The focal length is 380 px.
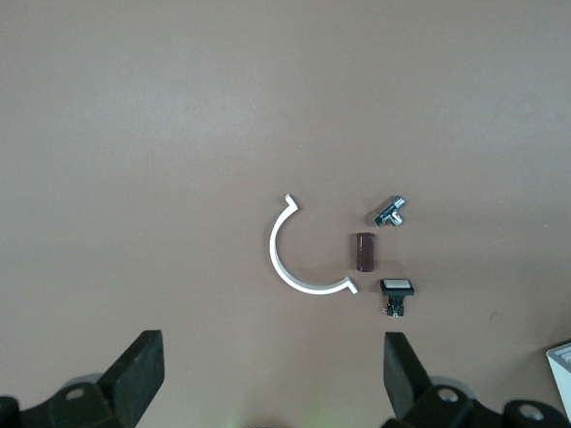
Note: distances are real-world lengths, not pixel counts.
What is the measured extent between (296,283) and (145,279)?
0.884 feet

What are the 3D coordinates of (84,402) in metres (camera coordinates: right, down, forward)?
(-0.055, 0.051, 0.104)

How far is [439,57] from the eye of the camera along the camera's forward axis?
1.894 ft

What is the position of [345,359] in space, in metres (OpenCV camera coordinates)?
(0.109, 0.261, 0.670)

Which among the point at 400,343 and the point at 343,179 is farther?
the point at 343,179

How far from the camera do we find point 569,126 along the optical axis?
0.58 m

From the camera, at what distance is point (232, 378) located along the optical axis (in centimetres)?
69.1

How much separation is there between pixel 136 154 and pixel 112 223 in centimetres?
12.9

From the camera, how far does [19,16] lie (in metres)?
0.62

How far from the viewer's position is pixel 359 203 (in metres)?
0.62

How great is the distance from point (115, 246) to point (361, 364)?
0.48 m

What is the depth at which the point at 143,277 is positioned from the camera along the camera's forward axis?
0.67 meters

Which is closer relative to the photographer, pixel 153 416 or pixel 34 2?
pixel 34 2

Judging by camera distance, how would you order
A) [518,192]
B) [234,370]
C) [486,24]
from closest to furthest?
[486,24]
[518,192]
[234,370]

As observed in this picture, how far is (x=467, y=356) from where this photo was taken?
0.65 m

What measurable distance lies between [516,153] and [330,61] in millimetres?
335

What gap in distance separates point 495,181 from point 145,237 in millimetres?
599

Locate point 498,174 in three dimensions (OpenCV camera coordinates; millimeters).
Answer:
(349, -64, 599)

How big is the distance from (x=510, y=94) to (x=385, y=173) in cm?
23.1

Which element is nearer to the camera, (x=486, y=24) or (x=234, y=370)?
(x=486, y=24)

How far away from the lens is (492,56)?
1.874 ft

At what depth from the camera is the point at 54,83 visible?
62.9cm

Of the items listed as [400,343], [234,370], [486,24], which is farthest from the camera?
[234,370]
